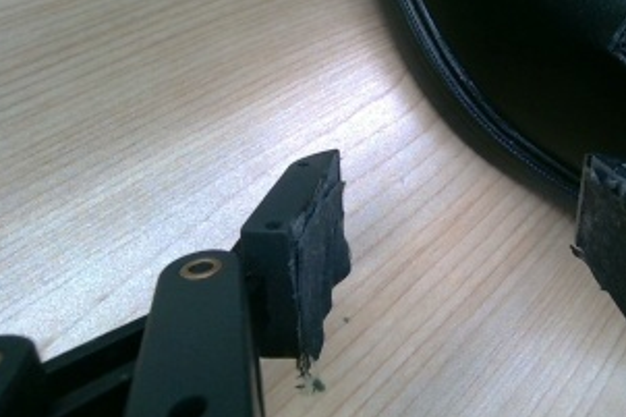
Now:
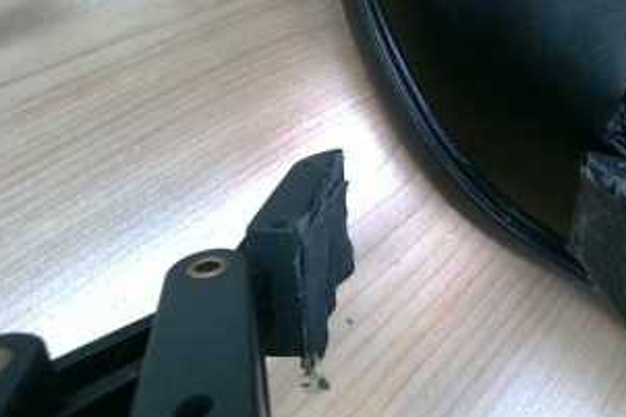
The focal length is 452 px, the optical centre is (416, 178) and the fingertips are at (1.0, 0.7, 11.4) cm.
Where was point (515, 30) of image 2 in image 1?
out of view
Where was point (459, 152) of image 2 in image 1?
[466, 76]
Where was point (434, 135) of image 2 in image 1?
[442, 59]
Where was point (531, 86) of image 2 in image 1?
[541, 4]
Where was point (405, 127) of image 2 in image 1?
[414, 53]
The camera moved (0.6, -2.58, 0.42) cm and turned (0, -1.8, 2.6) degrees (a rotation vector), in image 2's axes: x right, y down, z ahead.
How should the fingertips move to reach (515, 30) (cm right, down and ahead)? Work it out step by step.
In image 1: out of view, so can't triangulate
Depth ≈ 12.0 cm
Right of the camera = (x - centre x) * depth / focal length = (515 - 416) * 12.0 / 452 = 2.6 cm
Down from the camera = (y - centre y) * depth / focal length = (30 - 178) * 12.0 / 452 = -3.9 cm
Offset = (right, down, depth) - fingertips = (2.6, -3.9, 12.0) - (1.0, 0.7, 11.4) = (1.6, -4.6, 0.6) cm
Between the fingers? no
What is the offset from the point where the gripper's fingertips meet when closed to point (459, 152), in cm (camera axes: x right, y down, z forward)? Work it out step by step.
In image 1: (466, 76)
Lens distortion: small
With the camera's turn undone = (466, 76) rotated by (0, 1.8, -2.6) degrees = (476, 73)
Parallax in y = 73 - 152 = -79 px
Pixels from centre = 73 - 178 = -105 px
Depth = (focal length * move down - pixels from centre * move ahead) / parallax = (452 * (-2.58) - (-105) * 0.42) / (-79) = (-1166.16 - (-44.1)) / (-79) = -1122.06 / (-79) = 14.2 cm
Right of the camera = (x - centre x) * depth / focal length = (459 - 416) * 14.2 / 452 = 1.4 cm
Down from the camera = (y - centre y) * depth / focal length = (152 - 178) * 14.2 / 452 = -0.8 cm
Offset = (right, down, depth) - fingertips = (1.4, -0.8, 14.2) - (1.0, 0.7, 11.4) = (0.4, -1.5, 2.8) cm
Between the fingers? no
